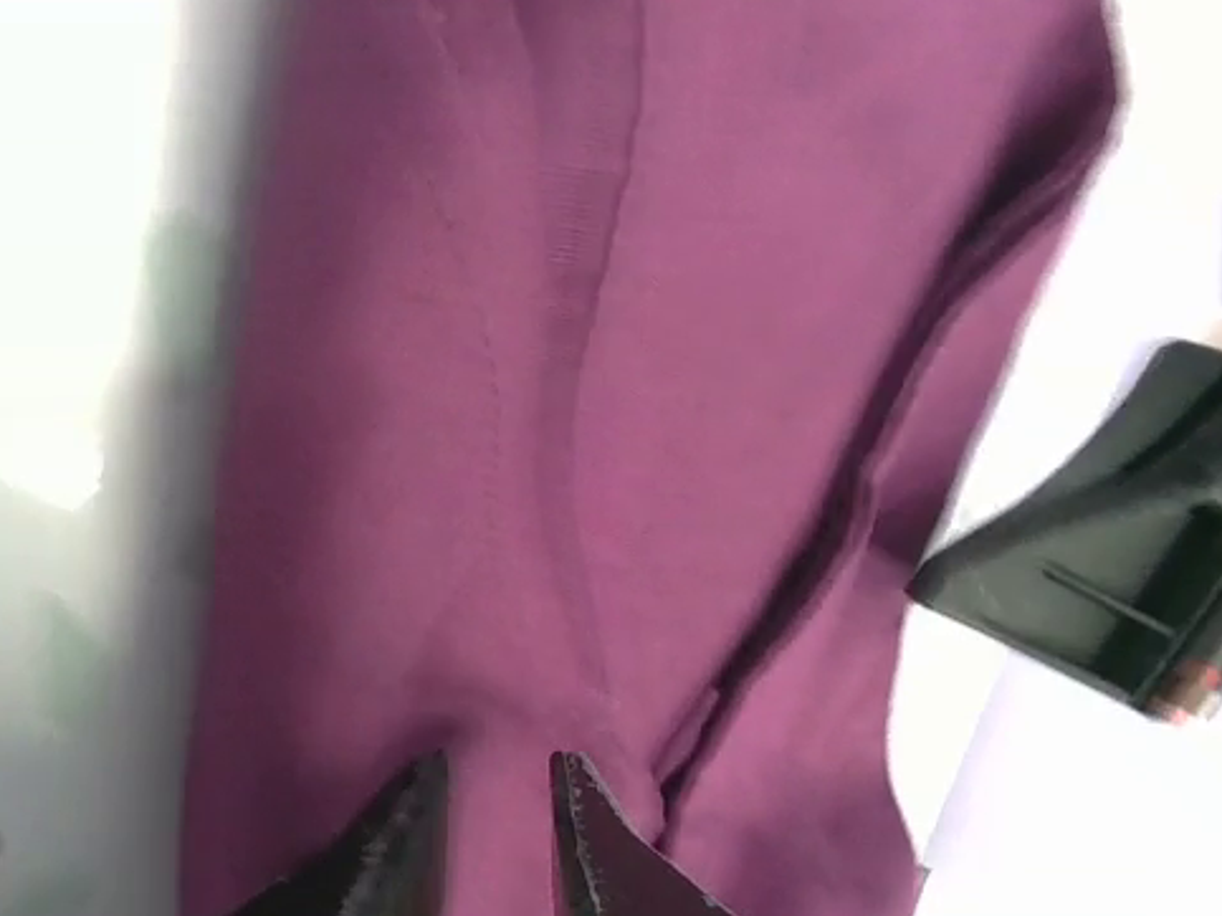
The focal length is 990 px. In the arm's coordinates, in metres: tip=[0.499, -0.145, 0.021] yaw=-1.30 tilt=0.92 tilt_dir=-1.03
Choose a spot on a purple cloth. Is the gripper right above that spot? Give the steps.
Purple cloth: pixel (643, 284)
Going straight down, the gripper lands at: (499, 759)
Offset right in the picture ~ 0.038 m
Offset up in the picture ~ 0.061 m
Picture right, in the arm's axes = (cos(yaw), sin(yaw)) = (cos(-1.30), sin(-1.30)) = (0.267, -0.964)
Picture up, in the arm's axes = (-sin(yaw), cos(yaw)) = (0.964, 0.267)
Move = offset right * picture right + offset up * picture up = 0.038 * (0.267, -0.964) + 0.061 * (0.964, 0.267) = (0.069, -0.020) m
Target = tip + move = (0.499, -0.145) + (0.069, -0.020) = (0.568, -0.165) m
Length of the move = sqrt(0.069**2 + (-0.020)**2) = 0.072 m
Lined up (within 0.02 m)? 0.072 >= 0.02, so no
